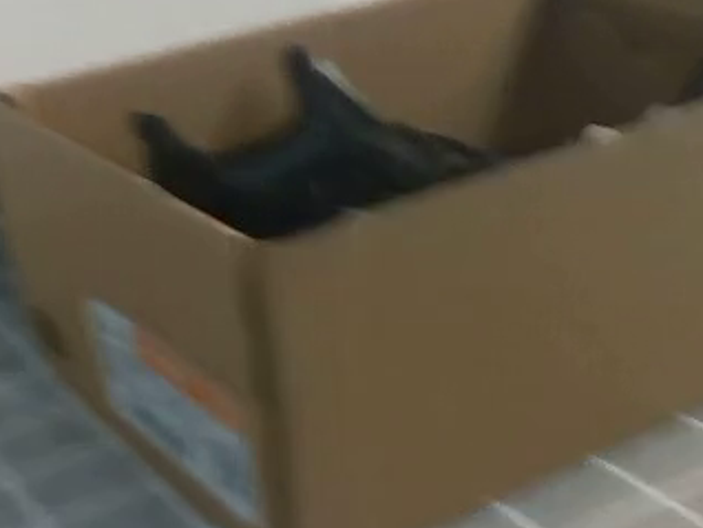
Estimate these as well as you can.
[INFO] camera range to the point at column 617, row 91: 70 cm.
[INFO] the point at column 111, row 129 z distance from camera: 59 cm.
[INFO] the point at column 56, row 122 z distance from camera: 58 cm.
[INFO] the point at column 564, row 312 depth (from camera): 48 cm.
[INFO] depth to the point at column 177, row 418: 48 cm.
[INFO] range to the point at column 695, row 193: 51 cm.
